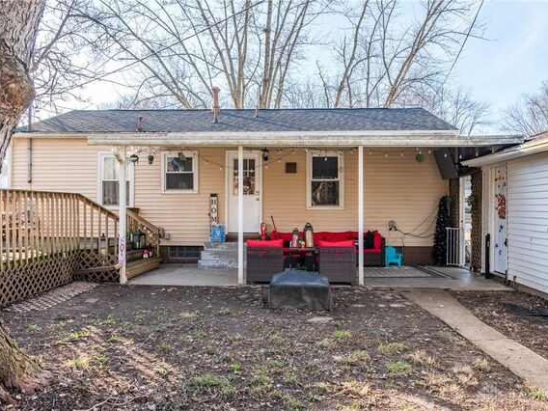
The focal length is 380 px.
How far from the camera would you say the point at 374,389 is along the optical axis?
2988 mm

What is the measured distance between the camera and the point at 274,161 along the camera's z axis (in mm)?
9539

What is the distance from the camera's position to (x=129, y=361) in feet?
11.4

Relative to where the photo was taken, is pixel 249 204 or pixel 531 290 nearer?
pixel 531 290

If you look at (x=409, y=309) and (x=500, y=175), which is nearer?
(x=409, y=309)

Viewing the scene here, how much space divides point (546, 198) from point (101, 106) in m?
21.5

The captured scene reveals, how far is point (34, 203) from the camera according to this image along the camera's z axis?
620cm

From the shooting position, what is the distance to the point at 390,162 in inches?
375

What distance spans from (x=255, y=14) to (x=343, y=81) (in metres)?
5.40

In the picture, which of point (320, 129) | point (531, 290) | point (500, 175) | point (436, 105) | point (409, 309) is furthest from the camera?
point (436, 105)

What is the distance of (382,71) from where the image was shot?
752 inches

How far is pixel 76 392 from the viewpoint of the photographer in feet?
9.04

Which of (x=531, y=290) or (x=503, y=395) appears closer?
(x=503, y=395)

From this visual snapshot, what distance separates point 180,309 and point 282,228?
4484 millimetres

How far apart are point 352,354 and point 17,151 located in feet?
31.6

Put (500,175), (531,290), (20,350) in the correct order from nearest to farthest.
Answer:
(20,350) < (531,290) < (500,175)

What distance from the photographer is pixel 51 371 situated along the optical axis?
306 cm

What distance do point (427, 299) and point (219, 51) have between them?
16089 millimetres

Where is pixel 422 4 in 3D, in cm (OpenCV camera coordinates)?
(686, -932, 1755)

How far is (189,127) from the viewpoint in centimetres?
963

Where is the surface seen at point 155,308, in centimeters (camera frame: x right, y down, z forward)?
(-171, 149, 549)

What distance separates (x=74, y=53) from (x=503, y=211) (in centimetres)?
1053

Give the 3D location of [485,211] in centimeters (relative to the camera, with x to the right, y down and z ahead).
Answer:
(458, 14, 819)
